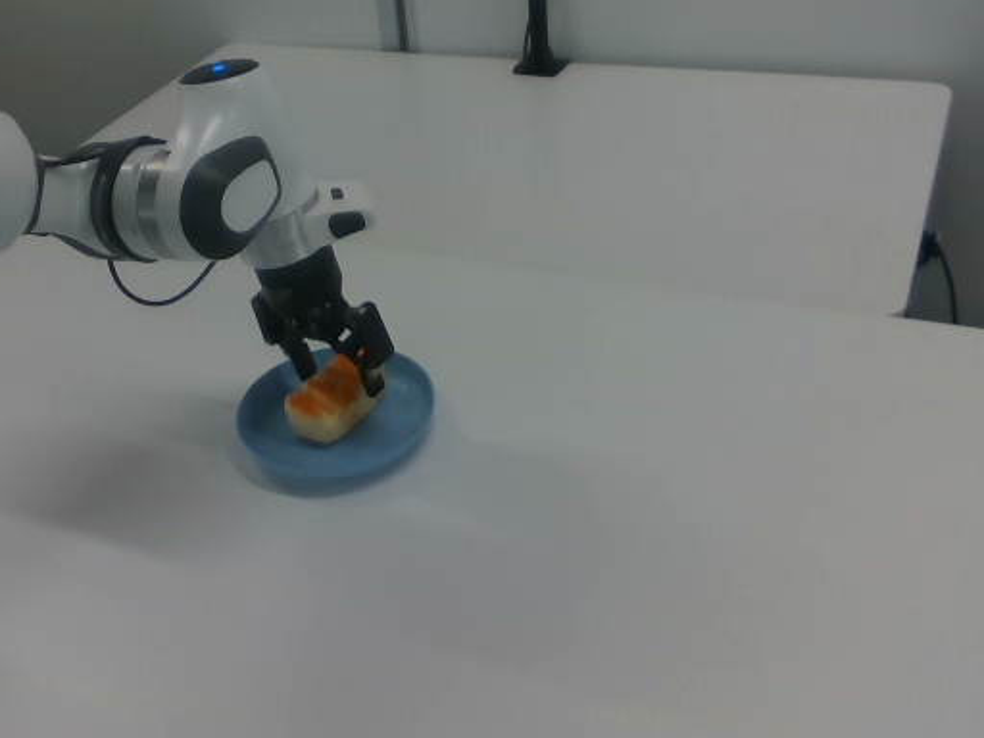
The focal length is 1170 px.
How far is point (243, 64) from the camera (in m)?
0.959
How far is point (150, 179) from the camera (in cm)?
91.7
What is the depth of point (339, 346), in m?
1.088
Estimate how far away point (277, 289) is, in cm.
105.4
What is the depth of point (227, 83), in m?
0.941
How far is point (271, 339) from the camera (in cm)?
115.8
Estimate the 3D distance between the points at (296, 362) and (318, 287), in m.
0.131
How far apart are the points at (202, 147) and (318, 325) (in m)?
0.235
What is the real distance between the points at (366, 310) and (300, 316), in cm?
7.5
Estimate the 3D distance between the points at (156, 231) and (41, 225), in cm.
9.1
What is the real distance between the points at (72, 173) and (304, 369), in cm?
33.2
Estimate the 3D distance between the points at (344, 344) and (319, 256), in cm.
9.4
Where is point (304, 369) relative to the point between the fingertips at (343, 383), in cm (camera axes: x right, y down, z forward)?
-3.9, -1.3, 1.5
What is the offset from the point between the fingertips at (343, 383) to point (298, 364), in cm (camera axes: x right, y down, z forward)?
-4.4, -1.9, 0.7
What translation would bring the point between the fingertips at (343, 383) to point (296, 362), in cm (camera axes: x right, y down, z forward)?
-4.6, -2.1, 0.5
